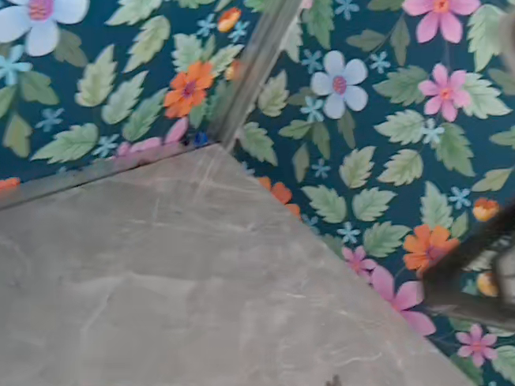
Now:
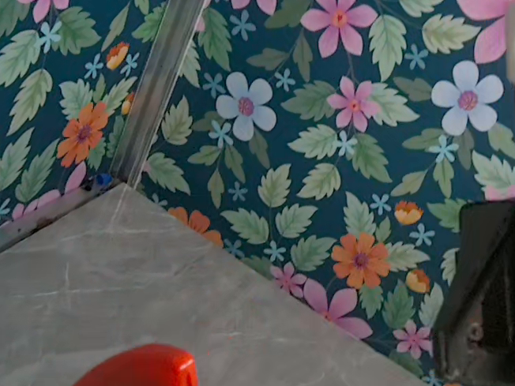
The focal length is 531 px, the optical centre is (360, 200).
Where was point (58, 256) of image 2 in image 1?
[152, 193]
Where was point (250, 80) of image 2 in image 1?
[347, 59]
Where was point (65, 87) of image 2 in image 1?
[179, 39]
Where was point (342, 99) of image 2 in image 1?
[434, 86]
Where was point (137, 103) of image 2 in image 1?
[240, 70]
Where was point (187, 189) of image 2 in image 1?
[274, 160]
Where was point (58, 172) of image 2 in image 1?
[161, 121]
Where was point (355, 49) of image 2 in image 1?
[453, 36]
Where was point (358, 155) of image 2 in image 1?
[443, 144]
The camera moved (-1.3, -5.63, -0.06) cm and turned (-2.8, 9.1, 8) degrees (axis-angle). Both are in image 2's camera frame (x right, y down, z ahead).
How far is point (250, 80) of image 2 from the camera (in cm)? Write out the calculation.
Match in image 1: (347, 59)
Lens distortion: small, but non-square pixels can throw off triangulation
Depth by eye: about 72.4 cm
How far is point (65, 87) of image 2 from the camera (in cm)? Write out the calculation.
Match in image 1: (179, 39)
Lens distortion: small, but non-square pixels can throw off triangulation
Depth by eye: about 57.6 cm
